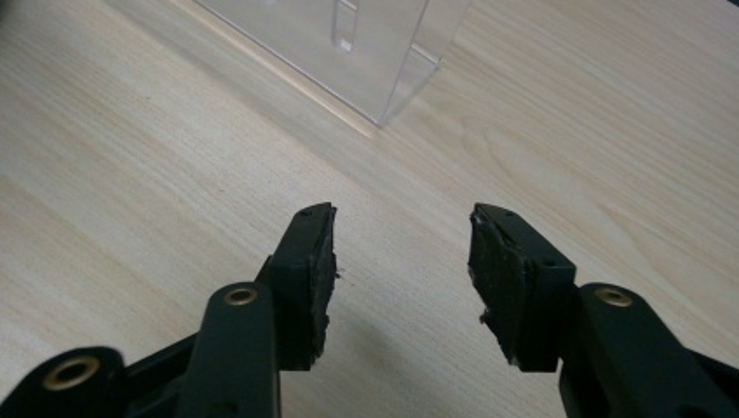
Operator: Is the rack at x=349, y=42 more remote from the camera than the spot at x=546, y=164?
A) No
B) Yes
Robot: A
Operator: Is the spot at x=222, y=166 more remote from the camera than the spot at x=623, y=72?
A) Yes
B) No
Robot: B
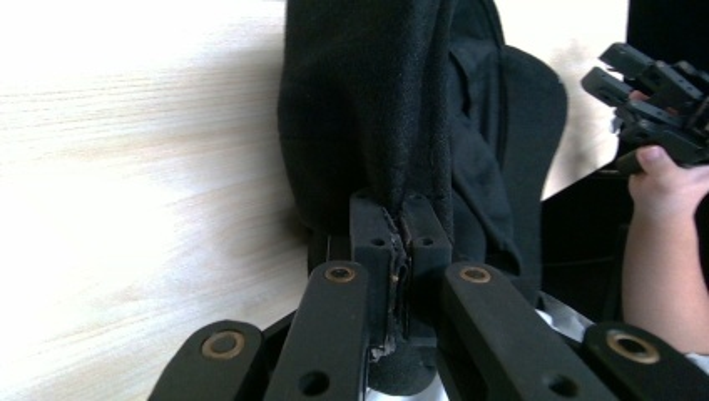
Operator: Is the fabric at x=368, y=107 more remote from the camera than the spot at x=79, y=363?
A) No
B) Yes
Robot: A
Operator: Is the spot at x=636, y=156 more remote from the camera than the spot at x=102, y=259?
A) Yes
B) No
Robot: A
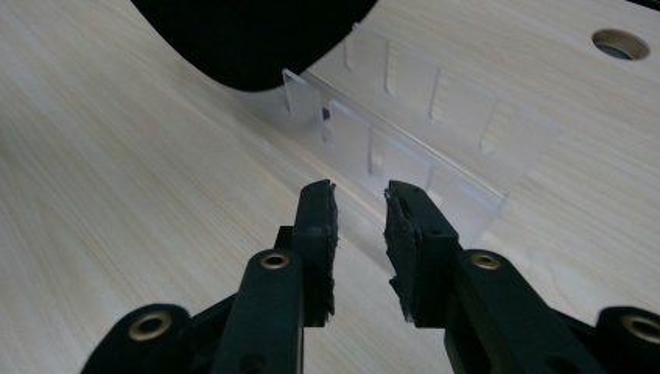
Operator: Is the spot at x=263, y=293 more remote from the camera than the spot at x=556, y=21?
A) No
B) Yes
Robot: A
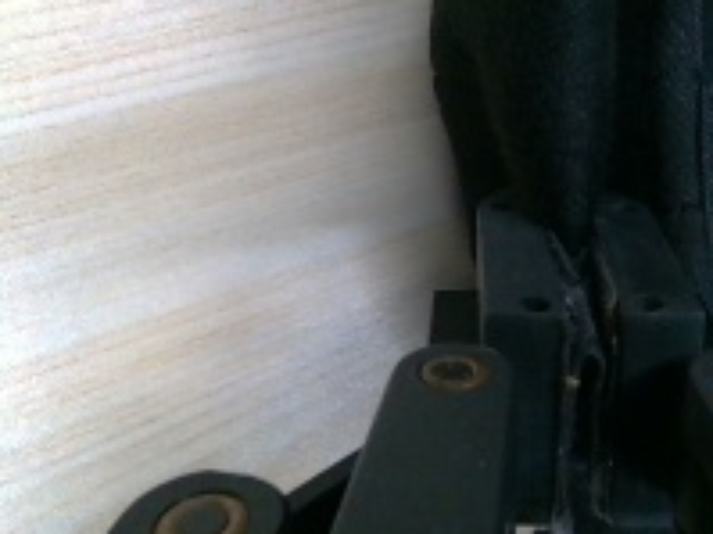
Operator: Is the spot at x=532, y=356 more remote from the camera than the spot at x=245, y=159?
A) No
B) Yes
Robot: A
